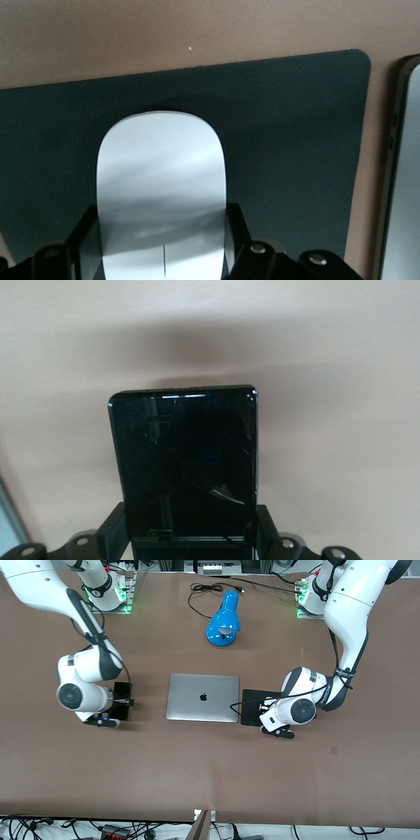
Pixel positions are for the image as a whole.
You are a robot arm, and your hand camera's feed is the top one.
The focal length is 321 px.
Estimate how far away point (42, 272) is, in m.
0.10
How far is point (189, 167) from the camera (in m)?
0.15
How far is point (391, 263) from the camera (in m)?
0.21
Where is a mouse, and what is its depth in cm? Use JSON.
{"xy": [162, 184], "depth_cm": 14.5}
